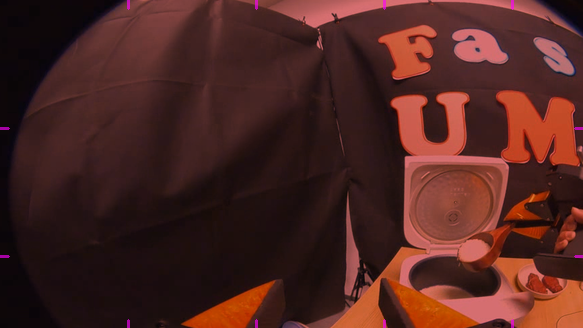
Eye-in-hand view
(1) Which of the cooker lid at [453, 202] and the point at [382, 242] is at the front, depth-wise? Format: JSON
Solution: {"result": "cooker lid at [453, 202]"}
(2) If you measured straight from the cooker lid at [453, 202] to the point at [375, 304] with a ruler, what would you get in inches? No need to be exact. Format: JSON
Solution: {"result_in": 14}
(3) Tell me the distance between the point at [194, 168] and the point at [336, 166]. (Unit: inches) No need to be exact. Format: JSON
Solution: {"result_in": 27}
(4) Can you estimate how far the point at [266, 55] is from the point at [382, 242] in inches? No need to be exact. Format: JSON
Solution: {"result_in": 46}
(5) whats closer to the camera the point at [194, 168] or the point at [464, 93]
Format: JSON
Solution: {"result": "point at [194, 168]"}
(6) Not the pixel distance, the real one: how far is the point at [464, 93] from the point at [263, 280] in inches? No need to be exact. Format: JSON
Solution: {"result_in": 44}
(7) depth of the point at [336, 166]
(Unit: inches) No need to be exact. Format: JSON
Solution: {"result_in": 41}
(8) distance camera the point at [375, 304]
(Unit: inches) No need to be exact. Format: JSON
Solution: {"result_in": 16}
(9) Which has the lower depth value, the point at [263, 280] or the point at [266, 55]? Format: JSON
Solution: {"result": "point at [263, 280]"}
